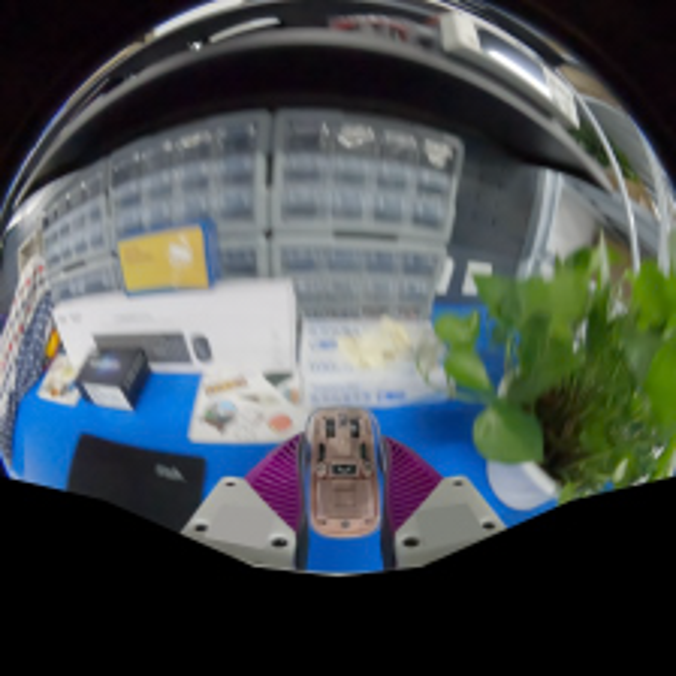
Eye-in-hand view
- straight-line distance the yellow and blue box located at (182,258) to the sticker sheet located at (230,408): 215 millimetres.
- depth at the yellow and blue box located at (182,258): 285 millimetres.
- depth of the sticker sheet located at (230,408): 340 millimetres.
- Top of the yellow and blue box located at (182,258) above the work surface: 228 millimetres.
